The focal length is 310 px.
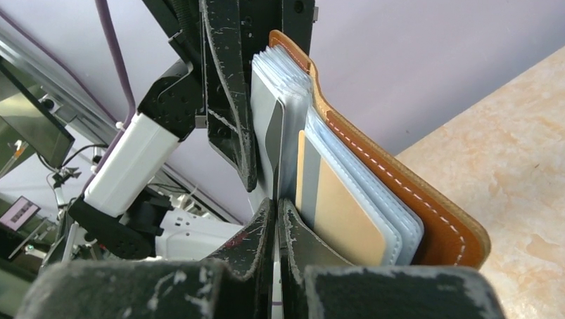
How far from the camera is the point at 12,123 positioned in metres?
0.683

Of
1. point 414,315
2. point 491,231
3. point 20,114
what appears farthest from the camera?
point 20,114

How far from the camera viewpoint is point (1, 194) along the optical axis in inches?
120.64

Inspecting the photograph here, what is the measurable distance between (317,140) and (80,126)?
2.469 feet

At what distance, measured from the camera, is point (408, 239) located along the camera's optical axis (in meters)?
0.073

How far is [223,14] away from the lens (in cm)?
18.0

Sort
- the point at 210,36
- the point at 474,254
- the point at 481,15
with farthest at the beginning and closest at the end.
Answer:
the point at 481,15 → the point at 210,36 → the point at 474,254

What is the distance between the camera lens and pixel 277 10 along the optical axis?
0.641 feet

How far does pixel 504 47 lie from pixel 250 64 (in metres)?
0.624

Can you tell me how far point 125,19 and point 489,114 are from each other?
0.721 meters

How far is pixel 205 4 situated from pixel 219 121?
0.073 m

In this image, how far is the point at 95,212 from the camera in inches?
15.66

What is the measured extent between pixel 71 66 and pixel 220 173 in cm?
39.1

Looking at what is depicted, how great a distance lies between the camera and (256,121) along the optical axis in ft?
0.515

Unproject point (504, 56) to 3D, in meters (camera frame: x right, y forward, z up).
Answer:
(0.446, 0.600, 0.207)

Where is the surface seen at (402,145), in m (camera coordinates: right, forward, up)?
(0.286, 0.719, 0.032)

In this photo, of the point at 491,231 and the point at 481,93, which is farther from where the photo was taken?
the point at 481,93

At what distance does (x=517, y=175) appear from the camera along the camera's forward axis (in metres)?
0.455

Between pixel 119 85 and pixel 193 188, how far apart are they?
294 mm

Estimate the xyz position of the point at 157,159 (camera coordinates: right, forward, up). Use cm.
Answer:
(-14.5, 35.5, 0.0)

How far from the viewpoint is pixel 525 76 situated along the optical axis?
1.866 feet

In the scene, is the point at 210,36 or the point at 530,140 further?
the point at 530,140

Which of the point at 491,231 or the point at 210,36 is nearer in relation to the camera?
the point at 210,36
